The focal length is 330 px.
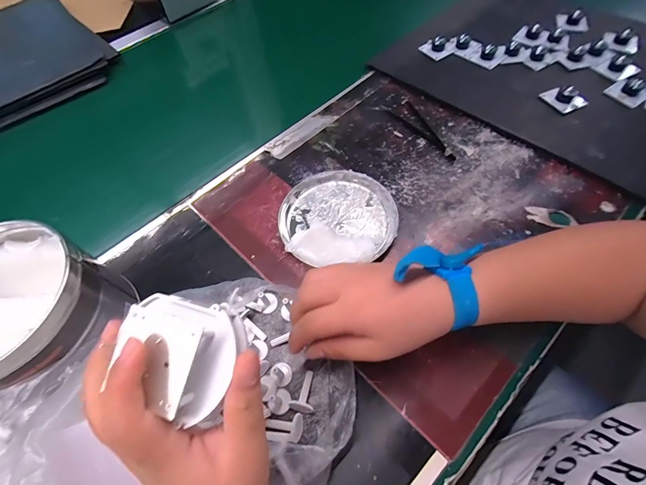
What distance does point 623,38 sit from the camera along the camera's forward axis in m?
0.505

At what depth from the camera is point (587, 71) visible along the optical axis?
1.561 feet

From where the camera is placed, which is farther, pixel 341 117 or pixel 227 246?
pixel 341 117

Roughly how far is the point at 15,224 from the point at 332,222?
0.952 feet

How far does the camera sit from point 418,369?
0.291 meters

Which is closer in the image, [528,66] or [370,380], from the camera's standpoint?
[370,380]

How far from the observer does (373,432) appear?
0.878 feet

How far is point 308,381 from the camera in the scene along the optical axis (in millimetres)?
285

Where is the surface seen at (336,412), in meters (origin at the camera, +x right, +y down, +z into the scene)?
(0.011, 0.136, 0.264)

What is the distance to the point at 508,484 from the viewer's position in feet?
0.970

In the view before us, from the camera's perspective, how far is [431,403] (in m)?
0.274

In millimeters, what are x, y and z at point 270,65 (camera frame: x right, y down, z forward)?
(-140, -478, 886)

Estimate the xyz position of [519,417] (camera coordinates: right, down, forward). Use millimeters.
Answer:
(250, 223, 419)

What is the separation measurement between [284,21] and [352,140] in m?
0.584

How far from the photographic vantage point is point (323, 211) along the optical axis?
382 millimetres

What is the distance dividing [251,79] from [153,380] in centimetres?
90.3

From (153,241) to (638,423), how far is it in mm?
456

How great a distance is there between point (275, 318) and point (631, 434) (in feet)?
0.919

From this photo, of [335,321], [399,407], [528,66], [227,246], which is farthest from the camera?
[528,66]

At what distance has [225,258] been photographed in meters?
0.358

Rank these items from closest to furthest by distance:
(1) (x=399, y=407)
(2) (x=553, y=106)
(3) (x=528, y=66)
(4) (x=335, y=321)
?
(4) (x=335, y=321) < (1) (x=399, y=407) < (2) (x=553, y=106) < (3) (x=528, y=66)

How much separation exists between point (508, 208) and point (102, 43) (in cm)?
71.2

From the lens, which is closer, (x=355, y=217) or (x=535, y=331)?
(x=535, y=331)
